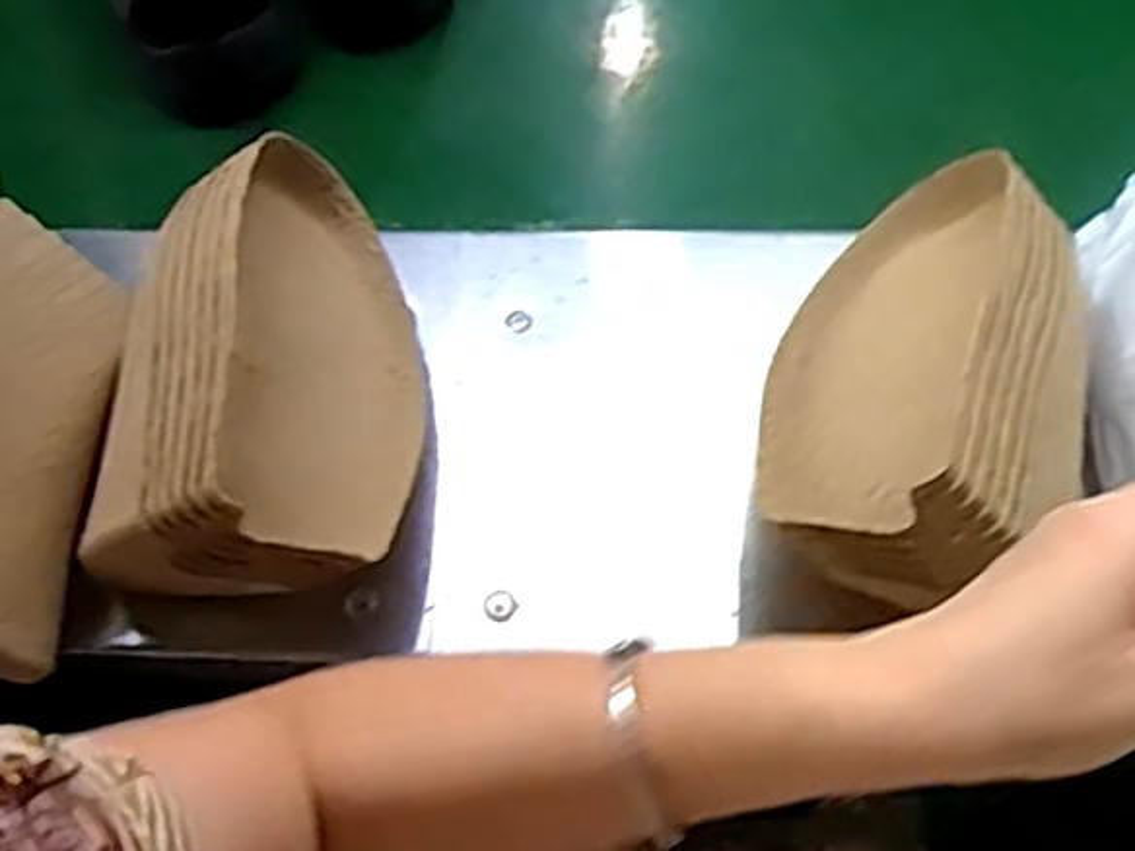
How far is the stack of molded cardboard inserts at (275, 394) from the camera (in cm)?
54.8
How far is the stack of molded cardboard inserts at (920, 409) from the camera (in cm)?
51.0
